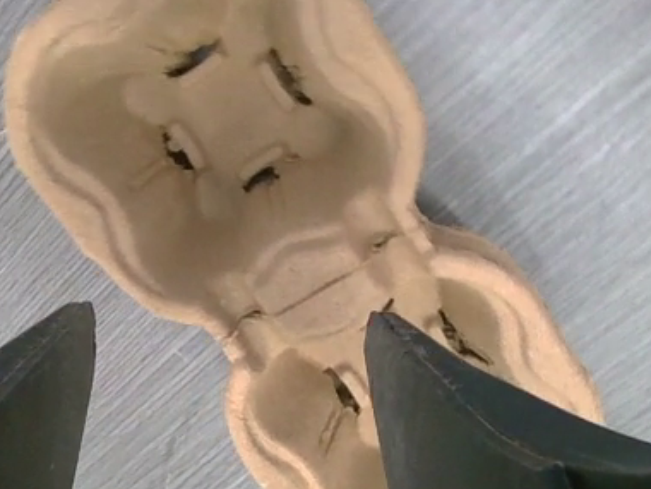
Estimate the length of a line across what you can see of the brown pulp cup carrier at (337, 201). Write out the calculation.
Real span ≈ 8.8 cm
Edges: (180, 321), (423, 137)
Span in pixels = √((423 - 180)² + (321 - 137)²) = 305 px
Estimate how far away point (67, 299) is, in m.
0.28
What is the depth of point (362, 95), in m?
0.18
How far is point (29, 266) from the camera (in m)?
0.28
